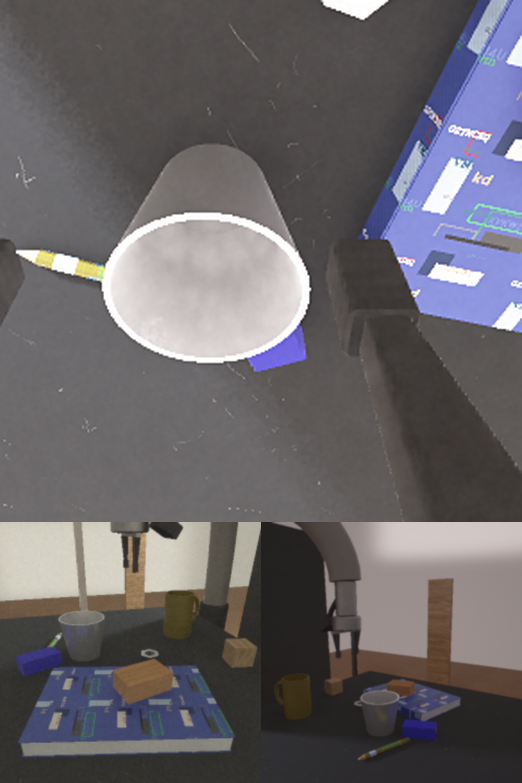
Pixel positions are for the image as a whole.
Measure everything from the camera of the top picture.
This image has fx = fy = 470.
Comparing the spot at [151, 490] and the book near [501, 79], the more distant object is the spot at [151, 490].
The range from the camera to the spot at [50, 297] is 0.31 m.
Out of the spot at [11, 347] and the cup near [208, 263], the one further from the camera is the spot at [11, 347].
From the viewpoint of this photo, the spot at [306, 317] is 0.34 m away.
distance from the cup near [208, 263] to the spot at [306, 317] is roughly 0.10 m
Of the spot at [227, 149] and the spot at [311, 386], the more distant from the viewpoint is the spot at [311, 386].
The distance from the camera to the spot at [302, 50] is 0.21 m.
